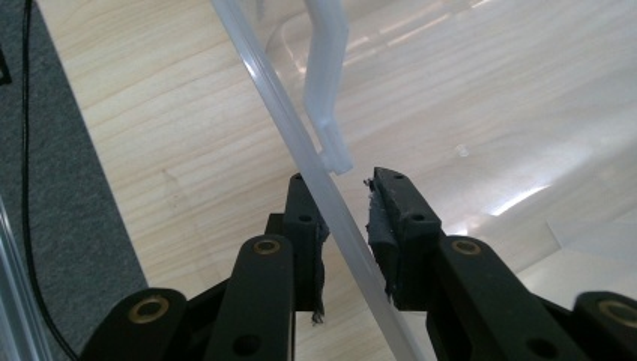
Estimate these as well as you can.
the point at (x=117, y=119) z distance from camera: 6.9 in
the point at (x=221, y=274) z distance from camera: 6.6 in
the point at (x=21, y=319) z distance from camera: 29.9 in
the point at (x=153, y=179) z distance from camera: 6.8 in
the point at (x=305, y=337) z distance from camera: 6.5 in
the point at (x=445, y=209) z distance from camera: 6.7 in
